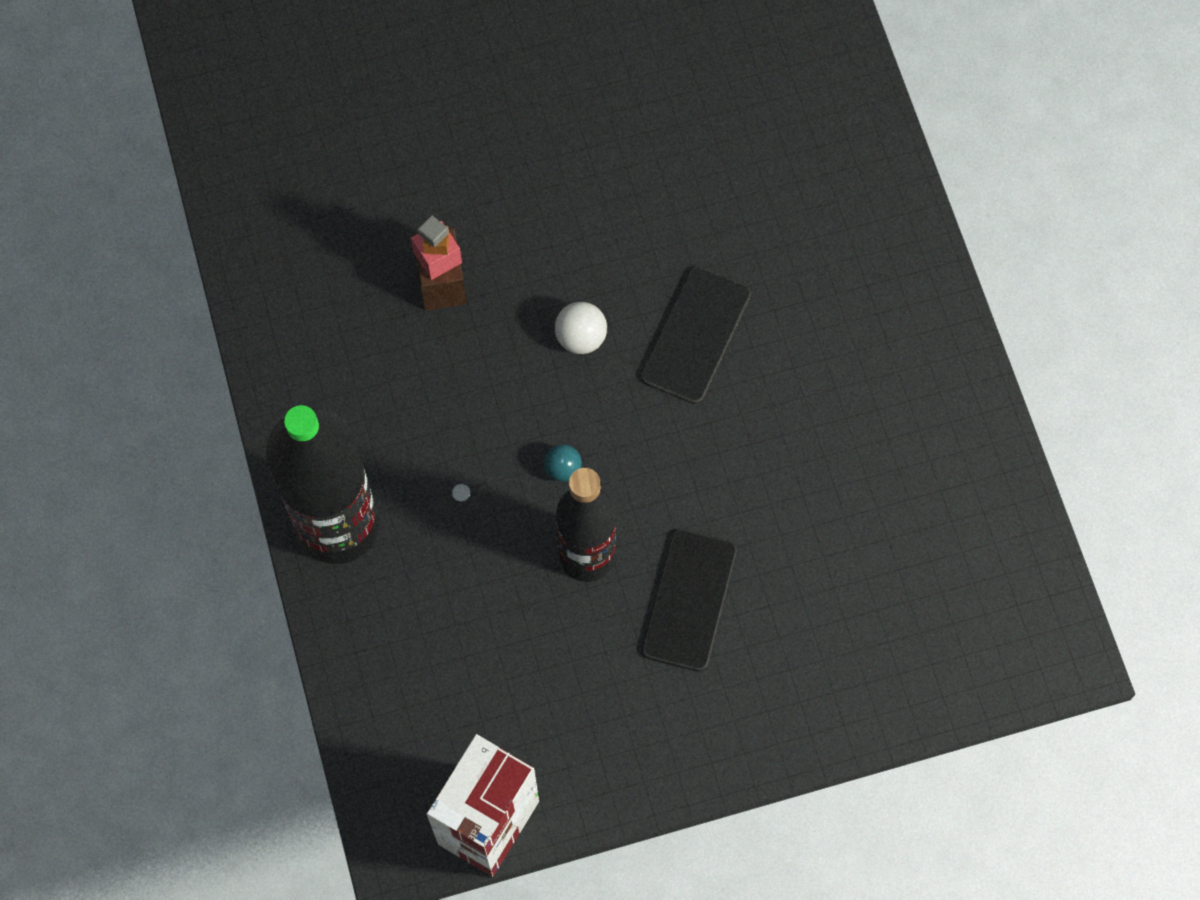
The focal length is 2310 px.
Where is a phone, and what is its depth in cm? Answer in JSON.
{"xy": [696, 335], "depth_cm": 253.3}
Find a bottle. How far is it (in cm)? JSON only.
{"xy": [586, 528], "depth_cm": 229.8}
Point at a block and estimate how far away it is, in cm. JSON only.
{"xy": [433, 231], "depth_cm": 242.9}
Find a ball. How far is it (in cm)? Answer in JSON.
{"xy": [562, 462], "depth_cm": 244.9}
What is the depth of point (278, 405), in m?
2.516
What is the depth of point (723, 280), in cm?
255.5
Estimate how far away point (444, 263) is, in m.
2.475
